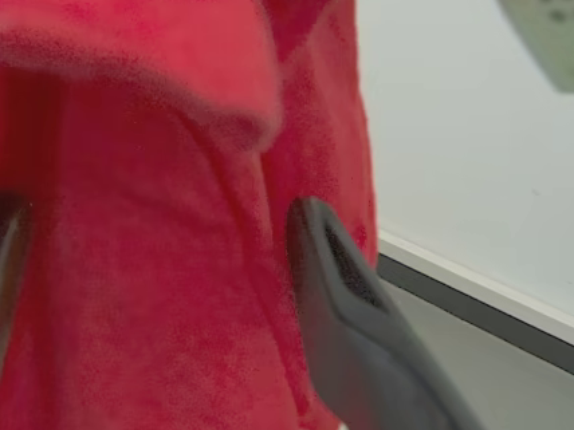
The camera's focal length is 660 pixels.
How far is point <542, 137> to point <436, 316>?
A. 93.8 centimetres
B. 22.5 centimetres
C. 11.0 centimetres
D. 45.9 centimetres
B
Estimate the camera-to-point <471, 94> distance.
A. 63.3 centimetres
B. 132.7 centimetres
A
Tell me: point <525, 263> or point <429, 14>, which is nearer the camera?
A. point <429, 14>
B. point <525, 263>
A
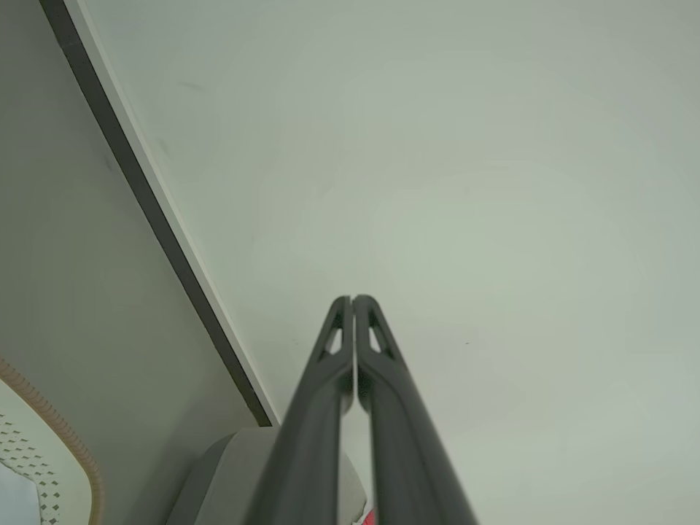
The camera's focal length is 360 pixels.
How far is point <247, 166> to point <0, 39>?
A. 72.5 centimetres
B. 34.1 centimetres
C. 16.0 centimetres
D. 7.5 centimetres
B
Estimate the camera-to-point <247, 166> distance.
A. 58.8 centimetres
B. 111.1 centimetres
A
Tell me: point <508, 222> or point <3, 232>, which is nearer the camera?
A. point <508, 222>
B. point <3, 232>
B
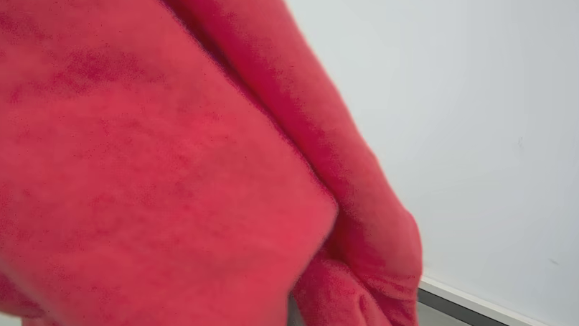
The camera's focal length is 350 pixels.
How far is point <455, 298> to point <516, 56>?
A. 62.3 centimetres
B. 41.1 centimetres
B
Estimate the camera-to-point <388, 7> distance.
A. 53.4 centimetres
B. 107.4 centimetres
A
